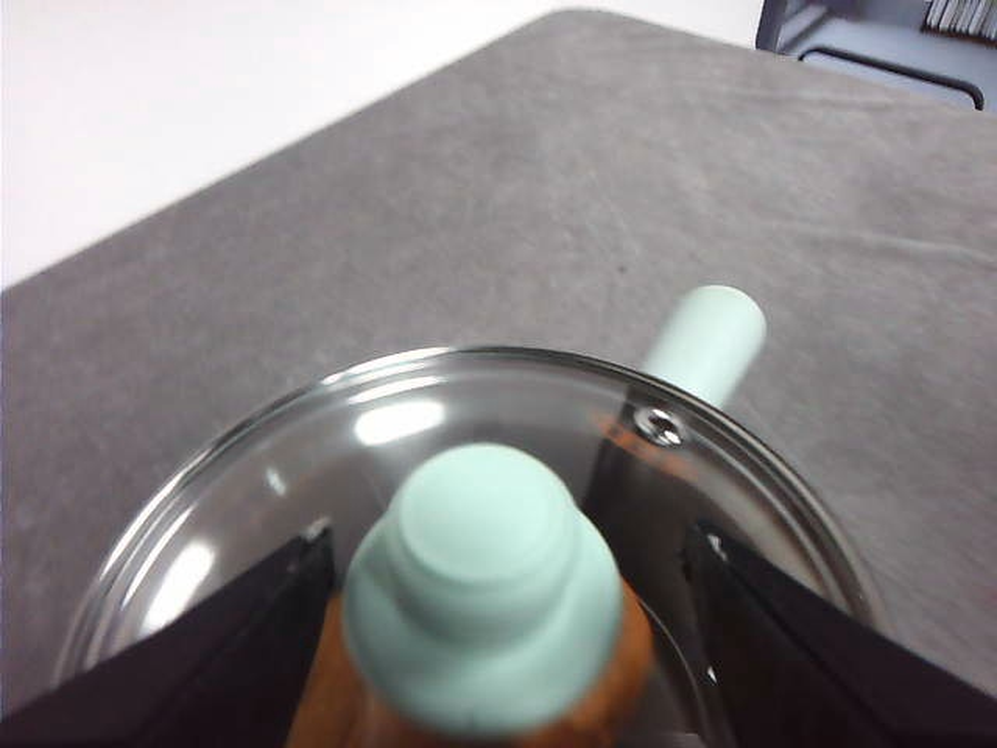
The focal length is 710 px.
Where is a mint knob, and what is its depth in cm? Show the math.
Location: (479, 585)
Endpoints: (403, 716), (566, 490)
Span in the image = √((566 − 403)² + (716 − 490)²) = 279 px
True span ≈ 4.4 cm
Distance from the camera = focal length × true span ÷ span in the image = 710 × 4.4 ÷ 279 = 11.2 cm
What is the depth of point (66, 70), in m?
0.404
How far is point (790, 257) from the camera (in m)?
0.456
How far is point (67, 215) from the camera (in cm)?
44.3
